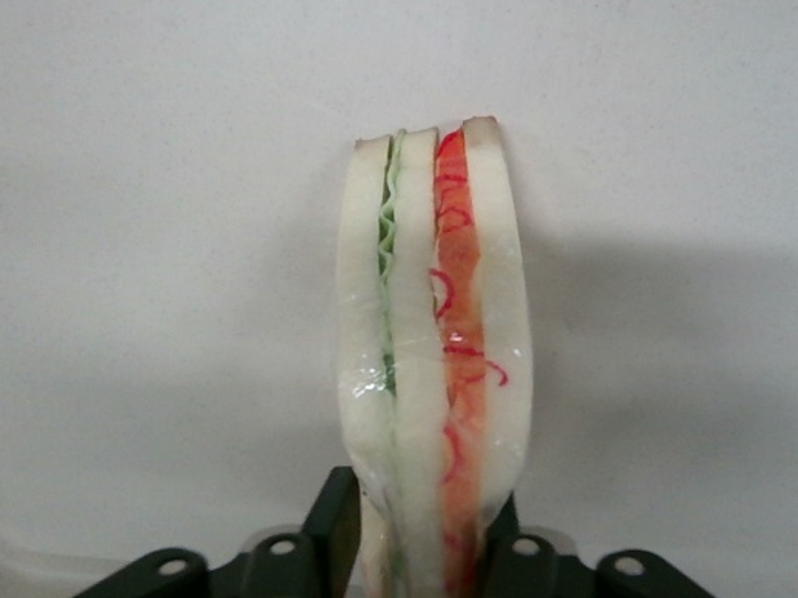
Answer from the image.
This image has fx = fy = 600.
lateral/vertical alignment correction for the wrapped triangular white-bread sandwich at [434, 394]
Reply in plain English.
0.5 centimeters right and 3.7 centimeters up should do it.
